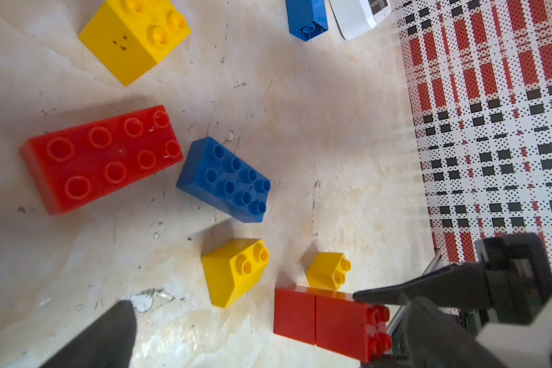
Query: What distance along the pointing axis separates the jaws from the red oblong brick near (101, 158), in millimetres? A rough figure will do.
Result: 53 millimeters
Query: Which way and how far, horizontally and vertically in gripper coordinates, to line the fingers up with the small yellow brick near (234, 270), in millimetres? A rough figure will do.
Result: 21 millimeters left, 43 millimeters down
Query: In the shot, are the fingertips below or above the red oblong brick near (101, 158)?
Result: below
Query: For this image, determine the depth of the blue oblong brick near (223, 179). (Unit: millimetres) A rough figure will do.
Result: 183 millimeters
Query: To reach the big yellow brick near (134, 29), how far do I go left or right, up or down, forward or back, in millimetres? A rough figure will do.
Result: 63 millimeters left, 79 millimeters up, 79 millimeters forward
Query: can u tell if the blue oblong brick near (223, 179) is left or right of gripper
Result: left
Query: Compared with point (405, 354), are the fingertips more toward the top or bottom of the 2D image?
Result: top
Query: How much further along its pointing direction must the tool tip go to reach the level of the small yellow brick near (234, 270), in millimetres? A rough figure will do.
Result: 57 millimeters
